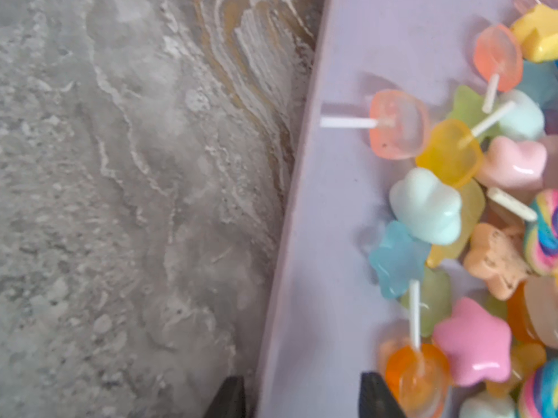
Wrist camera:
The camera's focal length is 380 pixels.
hand lateral shift for the lilac tray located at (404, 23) - right: 35 millimeters
the lilac tray forward offset from fingertips along the gripper's axis - 81 millimeters
the lilac tray vertical alignment error from the tool axis, hand camera - up: 73 millimeters
